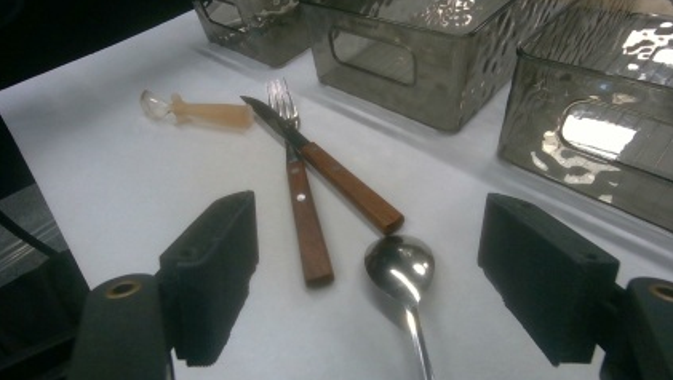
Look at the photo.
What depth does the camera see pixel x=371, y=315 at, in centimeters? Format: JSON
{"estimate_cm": 17.9}
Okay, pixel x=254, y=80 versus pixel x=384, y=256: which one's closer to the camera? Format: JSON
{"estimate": "pixel x=384, y=256"}
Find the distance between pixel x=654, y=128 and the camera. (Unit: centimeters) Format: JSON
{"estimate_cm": 18.9}
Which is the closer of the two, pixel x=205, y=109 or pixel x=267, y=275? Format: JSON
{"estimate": "pixel x=267, y=275"}
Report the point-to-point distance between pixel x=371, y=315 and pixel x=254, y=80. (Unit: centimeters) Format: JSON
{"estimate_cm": 27.4}
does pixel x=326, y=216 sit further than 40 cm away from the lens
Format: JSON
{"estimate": false}
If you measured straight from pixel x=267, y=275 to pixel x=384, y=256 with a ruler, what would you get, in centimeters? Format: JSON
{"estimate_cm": 6.9}
